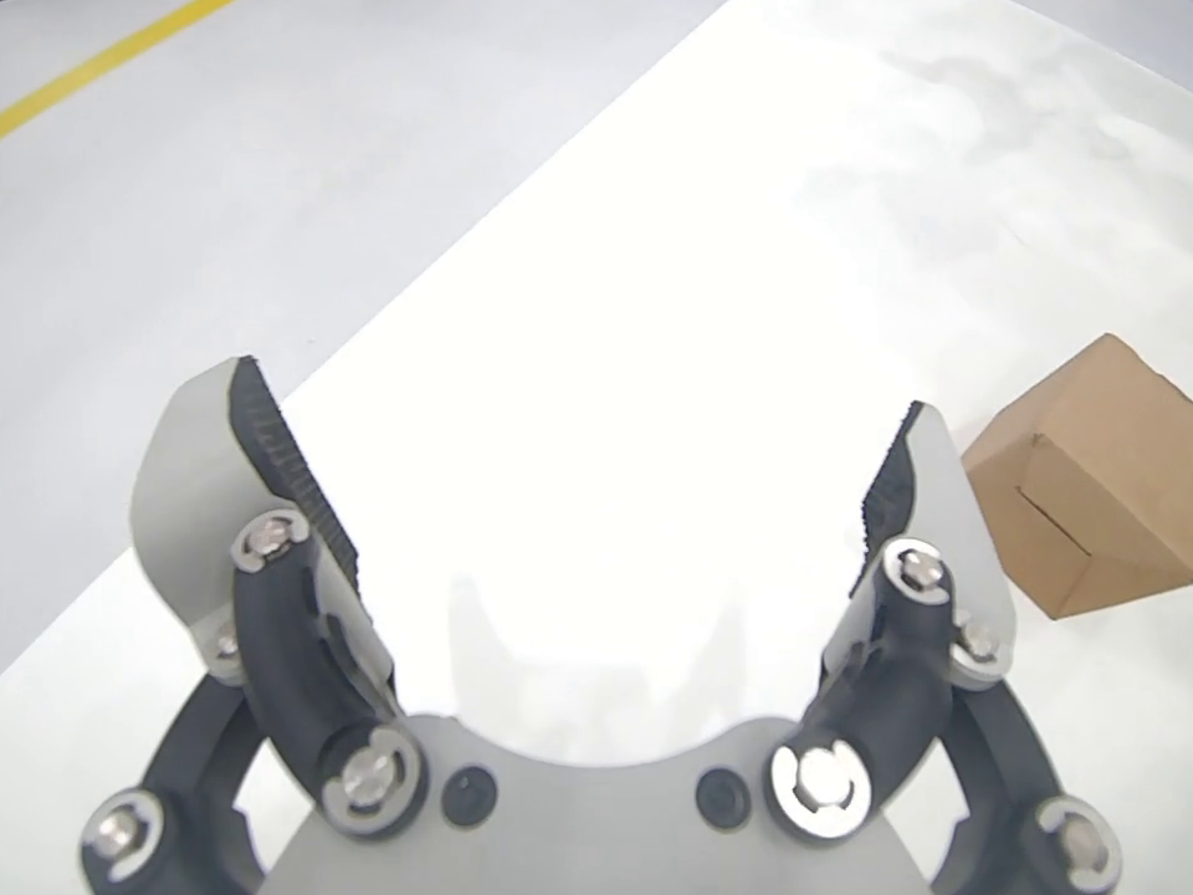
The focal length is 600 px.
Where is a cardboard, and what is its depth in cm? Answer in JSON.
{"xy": [1111, 492], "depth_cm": 21.9}
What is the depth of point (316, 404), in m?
0.286
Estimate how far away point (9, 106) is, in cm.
127.7
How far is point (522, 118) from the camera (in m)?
1.370
